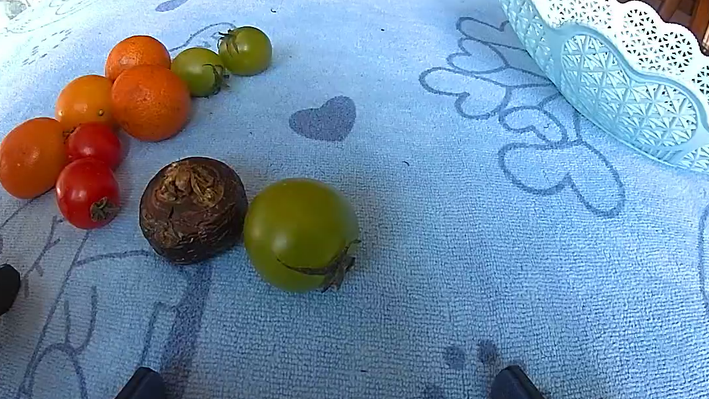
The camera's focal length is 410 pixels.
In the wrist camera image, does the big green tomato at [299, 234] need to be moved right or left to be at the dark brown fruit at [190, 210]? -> left
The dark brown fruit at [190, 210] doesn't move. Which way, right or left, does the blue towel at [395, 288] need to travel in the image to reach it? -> left
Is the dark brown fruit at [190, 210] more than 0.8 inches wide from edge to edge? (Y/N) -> Y
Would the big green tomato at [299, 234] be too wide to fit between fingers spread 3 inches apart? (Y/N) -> N
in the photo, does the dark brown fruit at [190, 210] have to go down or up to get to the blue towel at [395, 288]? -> down
